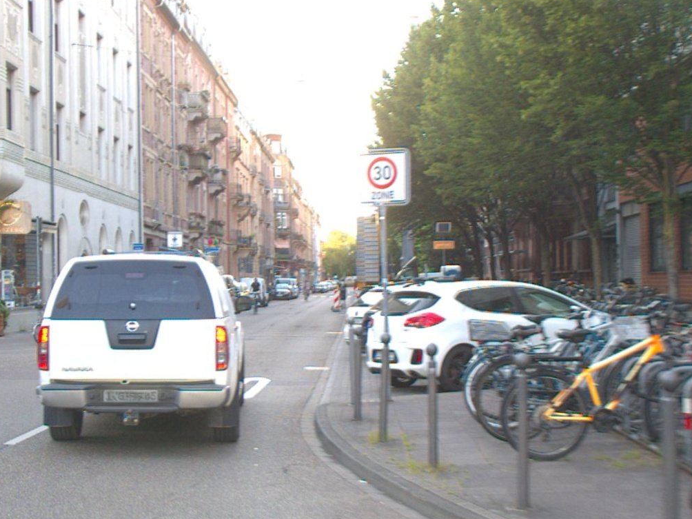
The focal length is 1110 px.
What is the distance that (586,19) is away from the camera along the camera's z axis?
21.3 meters

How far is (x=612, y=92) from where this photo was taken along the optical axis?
2512 centimetres

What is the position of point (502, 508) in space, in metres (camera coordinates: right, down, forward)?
(0.98, 1.50, 7.13)

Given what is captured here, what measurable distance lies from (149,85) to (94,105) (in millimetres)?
11562

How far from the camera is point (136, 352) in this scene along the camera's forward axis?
31.2 ft

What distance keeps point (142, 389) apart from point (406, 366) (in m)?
6.29

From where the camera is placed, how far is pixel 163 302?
36.5 feet

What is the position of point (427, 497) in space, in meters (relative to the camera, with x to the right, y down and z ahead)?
(0.55, 1.56, 7.71)

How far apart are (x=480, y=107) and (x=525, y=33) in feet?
18.2

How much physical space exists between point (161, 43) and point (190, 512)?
53871 mm

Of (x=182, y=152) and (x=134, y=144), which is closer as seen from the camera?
(x=134, y=144)

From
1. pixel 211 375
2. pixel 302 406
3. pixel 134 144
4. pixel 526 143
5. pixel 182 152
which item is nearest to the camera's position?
pixel 211 375

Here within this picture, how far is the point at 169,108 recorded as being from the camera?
61.7 m

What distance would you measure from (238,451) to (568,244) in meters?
44.2

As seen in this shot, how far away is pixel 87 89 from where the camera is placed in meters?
42.2

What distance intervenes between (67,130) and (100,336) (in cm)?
3114

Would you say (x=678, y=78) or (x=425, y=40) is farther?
(x=425, y=40)

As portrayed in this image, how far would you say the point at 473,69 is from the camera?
30.1 meters

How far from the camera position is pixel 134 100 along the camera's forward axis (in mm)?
51407

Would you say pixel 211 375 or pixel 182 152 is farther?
pixel 182 152

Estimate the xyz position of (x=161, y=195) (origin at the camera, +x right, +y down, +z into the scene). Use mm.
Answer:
(-9802, -3262, 58566)

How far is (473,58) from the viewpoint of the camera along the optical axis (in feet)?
99.2

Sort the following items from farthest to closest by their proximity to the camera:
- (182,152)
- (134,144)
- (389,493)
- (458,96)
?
(182,152) > (134,144) > (458,96) > (389,493)
